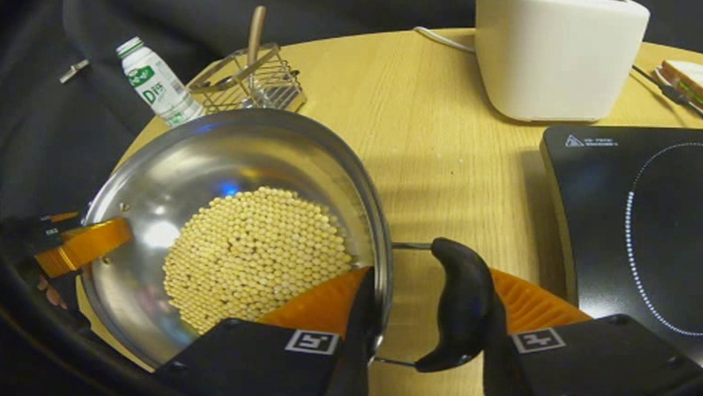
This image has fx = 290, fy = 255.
Query: The surface at (569, 8) further away than the surface at (463, 197)? Write 1 for yes and 0 for no.
Result: 0
Query: Guess how far the white appliance at (555, 50) is from the lens. Answer in meters. Round it.
Result: 0.14 meters
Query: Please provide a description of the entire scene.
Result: A metal pan containing many small, round, pale yellow beans is positioned over a light wooden table, with orange gripper fingers near its black handle. A white bottle with green markings and a wire basket are beyond the pan, while a white appliance and a black cooktop are on the right. Dark fabric is visible in the background.
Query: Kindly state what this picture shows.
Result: The picture shows a gripper at a wooden table beside a metal pan of pale yellow beans, with a black cooktop and other kitchen items nearby.
Query: What is the distance between the camera and the surface at (572, 7)? Answer in meters. Round it.
Result: 0.09 meters
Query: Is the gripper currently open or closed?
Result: The gripper is open, with its orange fingers apart.
